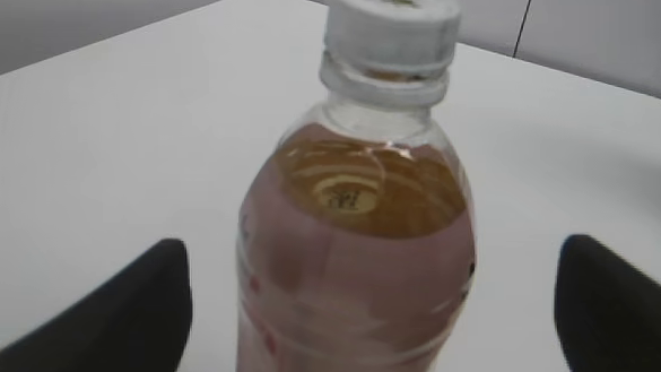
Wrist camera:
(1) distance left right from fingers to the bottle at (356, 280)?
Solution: 4 mm left
